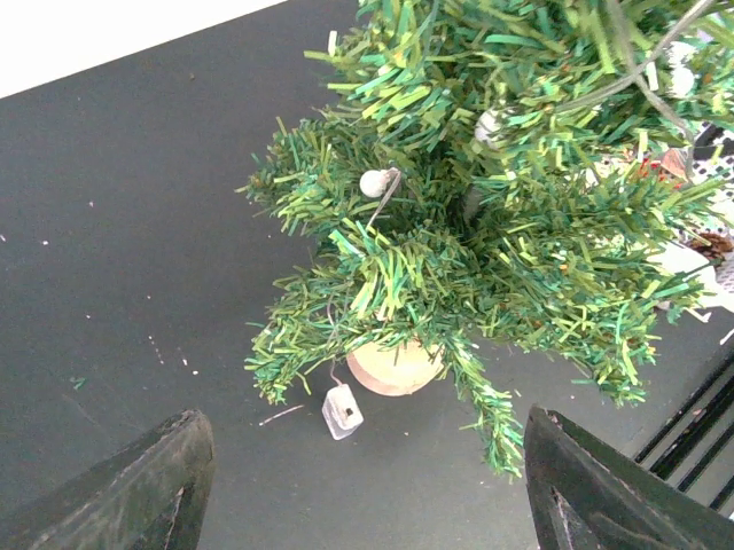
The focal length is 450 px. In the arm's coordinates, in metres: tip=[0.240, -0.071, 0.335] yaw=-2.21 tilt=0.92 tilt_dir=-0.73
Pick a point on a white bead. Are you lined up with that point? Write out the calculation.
White bead: pixel (373, 182)
Going straight down, the gripper lands at: (326, 487)
Error right in the image: about 0.011 m
Error up in the image: about 0.149 m
Image right, in the arm's axes = (cos(yaw), sin(yaw)) = (cos(-2.21), sin(-2.21)) = (-0.597, -0.803)
Image up, in the arm's axes = (-sin(yaw), cos(yaw)) = (0.803, -0.597)
Move = error right * image right + error up * image up = 0.011 * (-0.597, -0.803) + 0.149 * (0.803, -0.597) = (0.113, -0.098) m
New position = tip + move = (0.240, -0.071) + (0.113, -0.098) = (0.353, -0.169) m
Length of the move = sqrt(0.113^2 + (-0.098)^2) = 0.150 m
Lined up (within 0.02 m)? 0.150 >= 0.02, so no
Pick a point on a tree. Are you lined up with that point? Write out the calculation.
Tree: pixel (562, 272)
Going straight down, the gripper lands at: (326, 487)
Error right in the image: about 0.065 m
Error up in the image: about 0.056 m
Image right, in the arm's axes = (cos(yaw), sin(yaw)) = (cos(-2.21), sin(-2.21)) = (-0.597, -0.803)
Image up, in the arm's axes = (-sin(yaw), cos(yaw)) = (0.803, -0.597)
Move = error right * image right + error up * image up = 0.065 * (-0.597, -0.803) + 0.056 * (0.803, -0.597) = (0.006, -0.086) m
New position = tip + move = (0.240, -0.071) + (0.006, -0.086) = (0.246, -0.157) m
Length of the move = sqrt(0.006^2 + (-0.086)^2) = 0.086 m
Lined up (within 0.02 m)? 0.086 >= 0.02, so no
